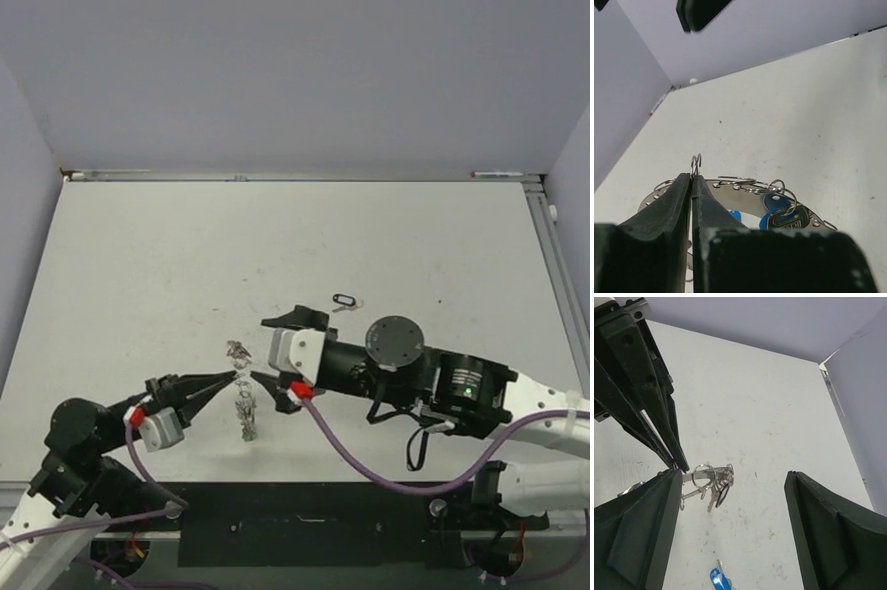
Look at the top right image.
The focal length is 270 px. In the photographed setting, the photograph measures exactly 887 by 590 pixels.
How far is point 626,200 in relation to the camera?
593 millimetres

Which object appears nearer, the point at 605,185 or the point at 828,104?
the point at 828,104

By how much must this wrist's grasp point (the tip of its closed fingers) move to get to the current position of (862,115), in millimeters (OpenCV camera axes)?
(232, -72, 338)

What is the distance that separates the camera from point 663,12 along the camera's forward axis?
2.761 feet

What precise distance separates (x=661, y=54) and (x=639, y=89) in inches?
6.50

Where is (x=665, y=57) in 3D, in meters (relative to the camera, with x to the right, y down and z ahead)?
(-0.283, -0.336, 0.972)

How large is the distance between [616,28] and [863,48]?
2.425ft

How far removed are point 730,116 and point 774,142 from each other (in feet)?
0.587

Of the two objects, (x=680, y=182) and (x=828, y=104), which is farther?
(x=828, y=104)

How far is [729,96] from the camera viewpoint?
74.5 cm

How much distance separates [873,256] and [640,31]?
95.6cm

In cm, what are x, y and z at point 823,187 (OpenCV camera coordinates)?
(11.9, 6.1, 40.8)

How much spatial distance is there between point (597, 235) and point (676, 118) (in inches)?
30.86

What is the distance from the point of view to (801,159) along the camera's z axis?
0.465m

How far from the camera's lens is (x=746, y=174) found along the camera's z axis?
494 mm

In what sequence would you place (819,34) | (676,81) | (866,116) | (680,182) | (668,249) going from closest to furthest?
(668,249), (680,182), (866,116), (819,34), (676,81)

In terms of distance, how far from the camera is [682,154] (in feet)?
2.072

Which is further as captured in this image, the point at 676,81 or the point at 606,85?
the point at 676,81

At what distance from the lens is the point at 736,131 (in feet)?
1.990

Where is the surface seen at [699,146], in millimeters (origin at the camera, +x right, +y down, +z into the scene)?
(-100, -1, 626)

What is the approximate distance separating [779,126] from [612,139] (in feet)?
1.798

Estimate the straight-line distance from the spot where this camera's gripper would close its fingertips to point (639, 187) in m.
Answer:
0.520

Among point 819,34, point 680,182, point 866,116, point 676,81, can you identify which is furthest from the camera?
point 676,81

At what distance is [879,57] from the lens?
58.5 centimetres

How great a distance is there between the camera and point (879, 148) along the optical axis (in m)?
0.421

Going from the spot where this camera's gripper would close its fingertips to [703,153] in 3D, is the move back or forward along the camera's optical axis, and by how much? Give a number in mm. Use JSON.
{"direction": "forward", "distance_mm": 451}

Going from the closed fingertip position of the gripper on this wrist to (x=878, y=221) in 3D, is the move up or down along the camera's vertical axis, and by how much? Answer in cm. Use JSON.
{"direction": "down", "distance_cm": 7.2}
